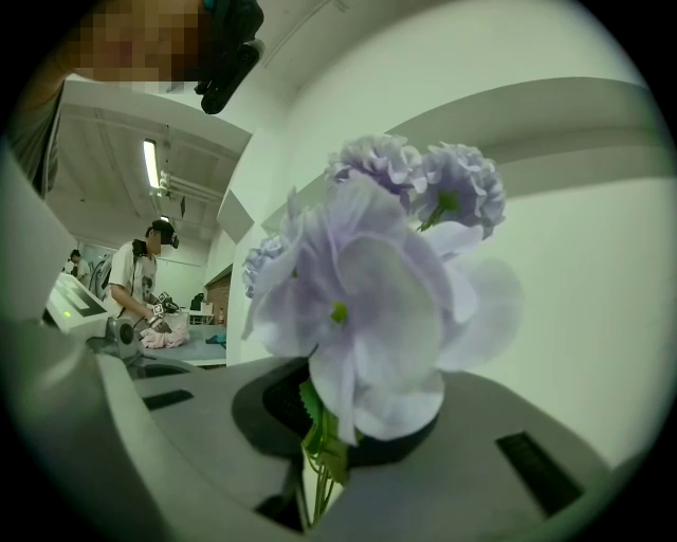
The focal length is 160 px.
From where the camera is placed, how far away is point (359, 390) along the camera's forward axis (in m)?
0.063

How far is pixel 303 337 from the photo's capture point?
79 mm

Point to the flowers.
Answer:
[359, 295]

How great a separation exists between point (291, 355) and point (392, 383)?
0.055 m

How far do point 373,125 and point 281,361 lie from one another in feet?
1.274

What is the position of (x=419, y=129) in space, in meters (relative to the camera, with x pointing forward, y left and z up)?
(0.235, -0.157, 0.275)

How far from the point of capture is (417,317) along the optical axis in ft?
0.202

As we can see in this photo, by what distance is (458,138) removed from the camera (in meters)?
0.218

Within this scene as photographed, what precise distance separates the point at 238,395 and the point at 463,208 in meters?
0.152

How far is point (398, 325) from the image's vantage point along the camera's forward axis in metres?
0.064

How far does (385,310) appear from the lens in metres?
0.067

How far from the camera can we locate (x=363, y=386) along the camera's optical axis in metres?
0.063

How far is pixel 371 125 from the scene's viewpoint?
0.251m

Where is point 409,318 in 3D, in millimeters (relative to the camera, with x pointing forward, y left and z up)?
(63, -30, -21)
